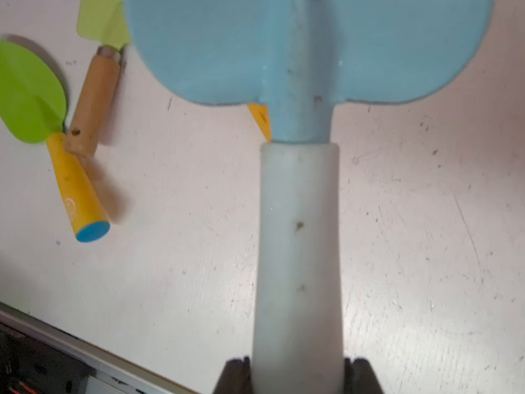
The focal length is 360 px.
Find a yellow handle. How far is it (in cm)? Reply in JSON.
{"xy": [88, 217], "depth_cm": 28.5}
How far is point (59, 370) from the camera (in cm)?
32.3
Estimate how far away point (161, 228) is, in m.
0.308
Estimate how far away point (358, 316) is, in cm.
26.7
